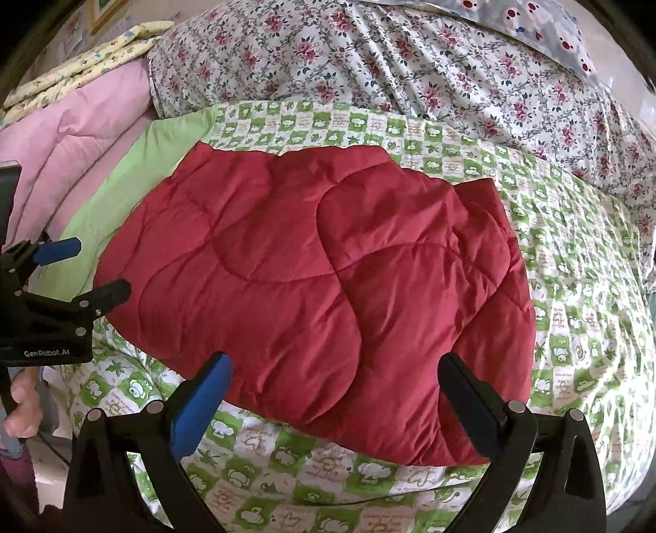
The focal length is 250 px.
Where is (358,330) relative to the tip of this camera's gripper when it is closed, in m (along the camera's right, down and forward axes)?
(0.016, -0.004, 0.034)

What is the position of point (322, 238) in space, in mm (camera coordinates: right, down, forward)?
(-8, -34, 200)

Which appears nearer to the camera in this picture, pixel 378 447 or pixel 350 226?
pixel 378 447

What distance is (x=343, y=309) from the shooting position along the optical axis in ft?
0.562

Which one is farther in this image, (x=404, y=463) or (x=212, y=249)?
(x=212, y=249)

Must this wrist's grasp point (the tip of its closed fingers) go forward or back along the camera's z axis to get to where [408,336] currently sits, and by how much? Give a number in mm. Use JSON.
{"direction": "forward", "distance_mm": 28}

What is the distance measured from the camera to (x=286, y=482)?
169 mm

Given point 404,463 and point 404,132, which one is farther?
point 404,132

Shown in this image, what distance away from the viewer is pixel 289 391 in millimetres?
150

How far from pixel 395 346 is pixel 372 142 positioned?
1.396ft

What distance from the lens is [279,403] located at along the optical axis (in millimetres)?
152

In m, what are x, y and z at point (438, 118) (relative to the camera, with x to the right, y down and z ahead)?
(0.226, -0.347, 0.425)

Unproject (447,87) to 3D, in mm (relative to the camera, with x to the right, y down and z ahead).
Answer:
(228, -384, 351)

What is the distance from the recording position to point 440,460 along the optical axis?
130 millimetres

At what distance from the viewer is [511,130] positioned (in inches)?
14.35

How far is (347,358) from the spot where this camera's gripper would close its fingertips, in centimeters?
2.9

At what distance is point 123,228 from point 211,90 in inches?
18.93

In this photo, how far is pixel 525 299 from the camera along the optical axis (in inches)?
6.62

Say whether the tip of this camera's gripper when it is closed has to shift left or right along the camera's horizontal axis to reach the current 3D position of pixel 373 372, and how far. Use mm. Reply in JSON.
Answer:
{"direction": "right", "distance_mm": 24}

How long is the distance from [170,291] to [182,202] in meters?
0.129

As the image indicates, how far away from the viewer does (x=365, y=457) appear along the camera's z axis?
0.173 metres

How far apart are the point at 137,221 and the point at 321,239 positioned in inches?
9.91

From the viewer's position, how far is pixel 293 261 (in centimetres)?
18.8

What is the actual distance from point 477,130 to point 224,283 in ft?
1.862

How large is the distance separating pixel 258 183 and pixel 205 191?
66 mm

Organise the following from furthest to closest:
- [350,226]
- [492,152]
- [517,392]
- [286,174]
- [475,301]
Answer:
[492,152], [286,174], [350,226], [475,301], [517,392]

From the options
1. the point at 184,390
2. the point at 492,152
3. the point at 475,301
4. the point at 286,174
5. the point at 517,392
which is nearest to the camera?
the point at 184,390
